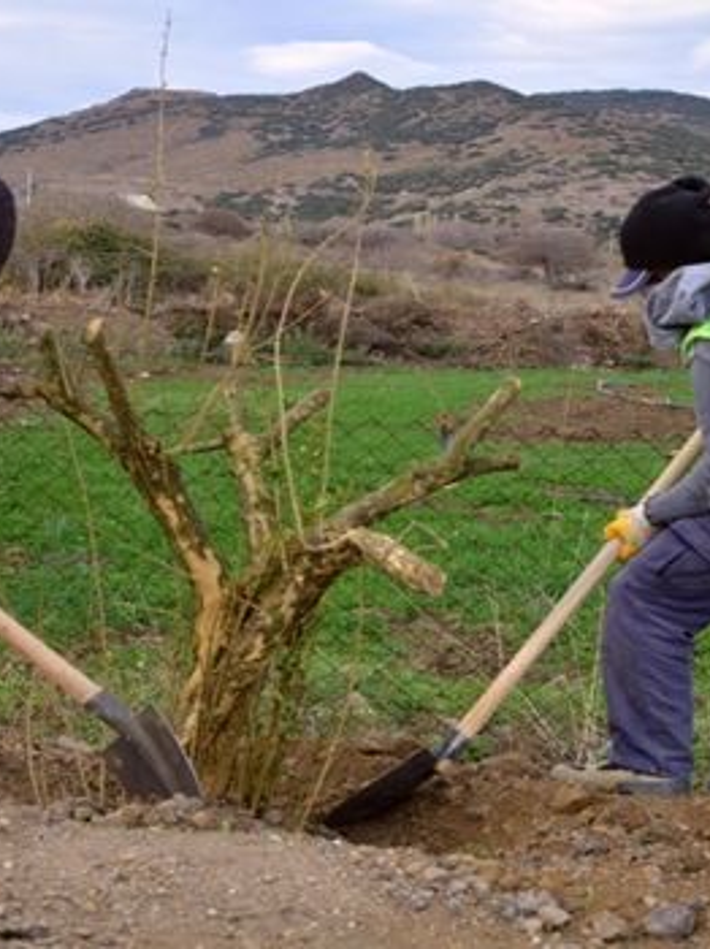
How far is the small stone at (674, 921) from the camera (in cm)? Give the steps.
Opposite edges: (644, 920), (698, 924)
True size ≈ 10.0 cm
Size in pixels = sqrt((698 - 644)^2 + (924 - 920)^2) = 54 px
Focal length ≈ 1770 px
Depth = focal length * true size / size in pixels = 1770 * 10.0 / 54 = 327.8 cm
